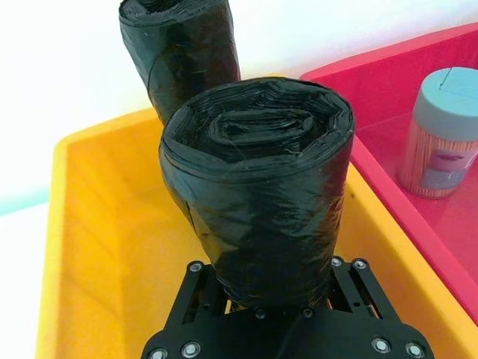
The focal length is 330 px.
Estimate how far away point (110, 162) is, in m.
0.262
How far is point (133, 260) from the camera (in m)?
0.252
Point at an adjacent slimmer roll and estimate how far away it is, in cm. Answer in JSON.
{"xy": [178, 50], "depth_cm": 13.2}
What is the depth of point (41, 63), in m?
0.225
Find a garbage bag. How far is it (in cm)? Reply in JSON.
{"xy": [257, 191], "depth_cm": 7.9}
